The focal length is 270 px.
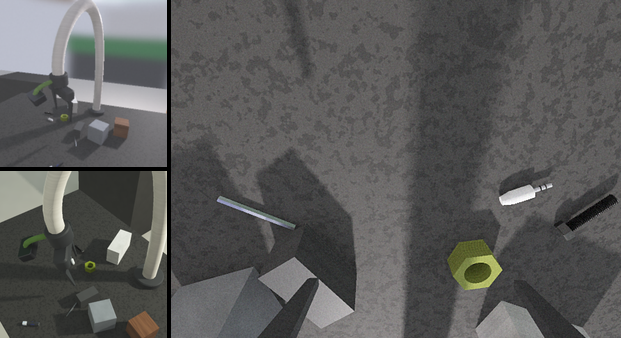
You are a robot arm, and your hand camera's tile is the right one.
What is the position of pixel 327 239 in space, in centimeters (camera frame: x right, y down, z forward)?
(-4.9, 5.0, 19.2)

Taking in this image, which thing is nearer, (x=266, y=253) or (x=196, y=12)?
(x=196, y=12)

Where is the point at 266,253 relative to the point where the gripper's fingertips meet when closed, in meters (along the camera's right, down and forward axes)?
(-0.104, 0.003, 0.057)

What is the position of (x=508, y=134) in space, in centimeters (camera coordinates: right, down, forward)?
(7.1, -2.2, 16.9)

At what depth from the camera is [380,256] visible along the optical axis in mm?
202

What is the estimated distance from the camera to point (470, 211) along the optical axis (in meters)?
0.192

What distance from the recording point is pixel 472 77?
0.152 m

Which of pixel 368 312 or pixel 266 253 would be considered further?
pixel 368 312

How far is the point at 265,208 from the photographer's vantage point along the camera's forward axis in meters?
0.177

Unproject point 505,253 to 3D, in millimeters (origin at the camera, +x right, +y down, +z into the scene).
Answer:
(87, 68, 213)

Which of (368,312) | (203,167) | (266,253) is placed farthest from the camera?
(368,312)

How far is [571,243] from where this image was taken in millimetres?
214

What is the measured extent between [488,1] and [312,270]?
179mm

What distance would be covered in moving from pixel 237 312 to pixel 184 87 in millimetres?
136

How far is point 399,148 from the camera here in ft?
0.547

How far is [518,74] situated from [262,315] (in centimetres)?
23.1

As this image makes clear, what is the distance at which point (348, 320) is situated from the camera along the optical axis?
0.230 metres

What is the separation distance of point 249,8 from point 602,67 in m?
0.194

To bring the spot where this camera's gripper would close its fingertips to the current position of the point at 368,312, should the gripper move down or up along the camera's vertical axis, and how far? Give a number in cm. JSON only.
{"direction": "down", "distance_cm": 6.5}

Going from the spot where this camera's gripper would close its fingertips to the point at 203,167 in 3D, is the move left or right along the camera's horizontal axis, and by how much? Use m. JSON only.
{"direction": "left", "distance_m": 0.127}

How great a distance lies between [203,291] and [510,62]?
24.8 cm

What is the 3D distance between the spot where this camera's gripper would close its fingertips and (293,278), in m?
0.077

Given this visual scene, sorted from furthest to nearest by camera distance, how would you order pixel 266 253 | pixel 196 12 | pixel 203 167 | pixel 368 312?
pixel 368 312, pixel 266 253, pixel 203 167, pixel 196 12

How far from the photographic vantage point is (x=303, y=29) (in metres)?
0.135

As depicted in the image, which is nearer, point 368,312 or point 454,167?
point 454,167

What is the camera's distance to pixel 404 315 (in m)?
0.233
